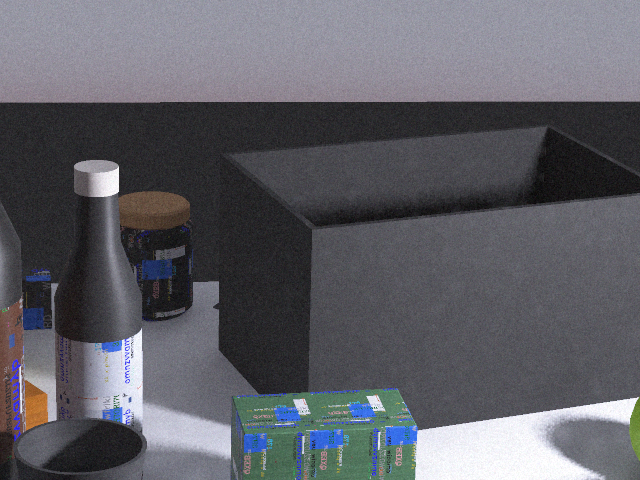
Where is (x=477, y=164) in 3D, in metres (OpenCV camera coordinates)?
(0.134, -0.064, 1.625)

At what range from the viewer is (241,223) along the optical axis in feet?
4.942

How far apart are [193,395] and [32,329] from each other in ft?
0.638

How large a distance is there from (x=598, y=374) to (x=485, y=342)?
109 mm

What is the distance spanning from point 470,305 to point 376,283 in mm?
82

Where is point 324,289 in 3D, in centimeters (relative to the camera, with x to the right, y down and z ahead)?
(0.3, 3.6, 138.2)

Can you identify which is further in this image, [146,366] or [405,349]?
[146,366]

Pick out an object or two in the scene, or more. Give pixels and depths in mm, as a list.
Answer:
- jar [159, 251]: 1624 mm

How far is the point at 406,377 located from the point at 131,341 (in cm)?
23.2

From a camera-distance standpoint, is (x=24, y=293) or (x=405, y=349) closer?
(x=405, y=349)

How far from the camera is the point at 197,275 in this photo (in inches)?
177.35

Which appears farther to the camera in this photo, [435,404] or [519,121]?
[519,121]

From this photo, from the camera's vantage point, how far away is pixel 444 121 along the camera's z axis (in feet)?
19.190

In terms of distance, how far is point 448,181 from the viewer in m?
1.620

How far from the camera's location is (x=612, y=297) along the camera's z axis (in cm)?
148.1

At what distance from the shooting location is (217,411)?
4.840 ft

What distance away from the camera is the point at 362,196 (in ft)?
5.227

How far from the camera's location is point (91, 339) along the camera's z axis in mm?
1296
